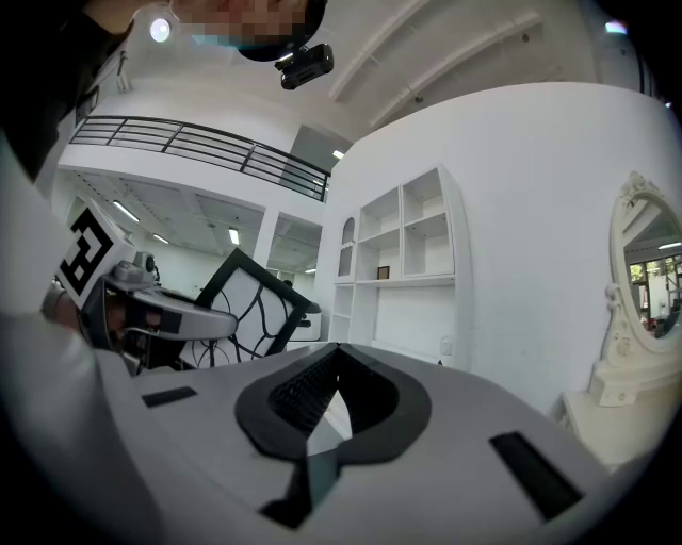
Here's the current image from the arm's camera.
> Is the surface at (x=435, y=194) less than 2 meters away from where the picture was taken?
Yes.
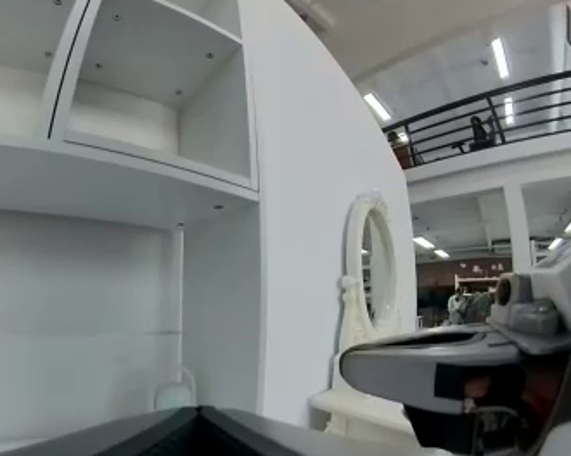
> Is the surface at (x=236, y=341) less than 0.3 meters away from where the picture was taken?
No.
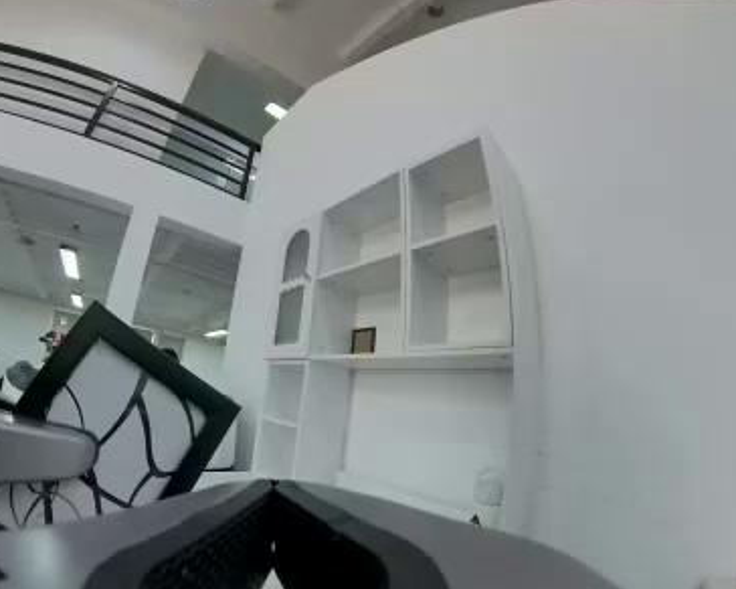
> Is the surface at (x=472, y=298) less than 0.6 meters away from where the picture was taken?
No.
